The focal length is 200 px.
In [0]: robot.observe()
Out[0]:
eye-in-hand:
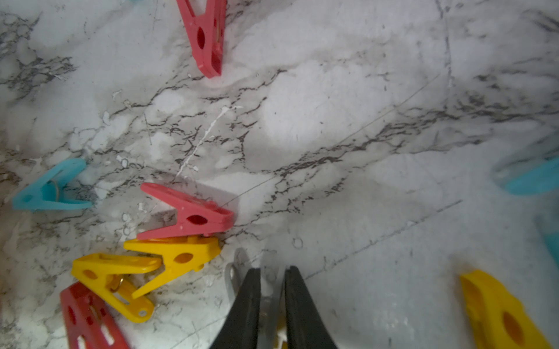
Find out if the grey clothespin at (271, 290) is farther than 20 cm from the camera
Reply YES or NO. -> NO
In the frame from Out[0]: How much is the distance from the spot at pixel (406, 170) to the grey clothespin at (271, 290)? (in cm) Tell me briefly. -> 8.7 cm
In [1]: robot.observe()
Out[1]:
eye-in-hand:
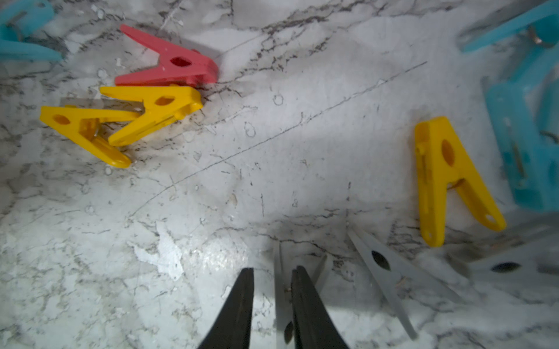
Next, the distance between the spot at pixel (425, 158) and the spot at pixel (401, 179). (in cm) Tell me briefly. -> Approximately 1.4 cm.
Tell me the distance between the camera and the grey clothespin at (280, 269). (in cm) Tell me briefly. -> Looks like 11.0 cm.
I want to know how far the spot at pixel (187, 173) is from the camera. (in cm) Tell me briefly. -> Close to 11.4 cm.
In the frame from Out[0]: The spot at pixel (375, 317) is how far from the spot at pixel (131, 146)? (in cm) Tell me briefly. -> ~16.2 cm
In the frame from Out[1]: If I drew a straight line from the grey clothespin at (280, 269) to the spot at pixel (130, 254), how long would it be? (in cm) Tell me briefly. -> Looks like 9.4 cm.
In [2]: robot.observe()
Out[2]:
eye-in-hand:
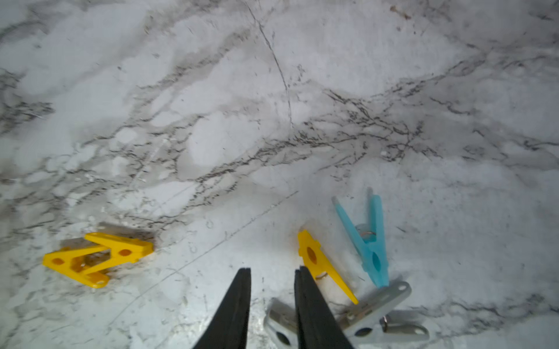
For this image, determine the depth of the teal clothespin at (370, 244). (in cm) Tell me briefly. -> Around 13.2 cm.
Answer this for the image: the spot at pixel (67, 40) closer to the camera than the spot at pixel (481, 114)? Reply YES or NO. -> NO
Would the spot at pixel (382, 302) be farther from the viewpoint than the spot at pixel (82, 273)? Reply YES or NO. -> NO
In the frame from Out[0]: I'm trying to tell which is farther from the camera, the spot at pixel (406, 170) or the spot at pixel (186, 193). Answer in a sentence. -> The spot at pixel (186, 193) is more distant.
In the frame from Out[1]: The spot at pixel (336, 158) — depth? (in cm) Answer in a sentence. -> The spot at pixel (336, 158) sits about 10.4 cm away.
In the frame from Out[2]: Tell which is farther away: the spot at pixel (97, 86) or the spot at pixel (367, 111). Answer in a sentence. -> The spot at pixel (97, 86) lies farther out.
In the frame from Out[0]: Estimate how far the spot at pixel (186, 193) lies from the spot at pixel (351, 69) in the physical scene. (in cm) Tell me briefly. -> Just about 11.0 cm.
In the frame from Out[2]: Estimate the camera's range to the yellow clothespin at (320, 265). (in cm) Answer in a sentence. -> Its depth is about 13.4 cm.
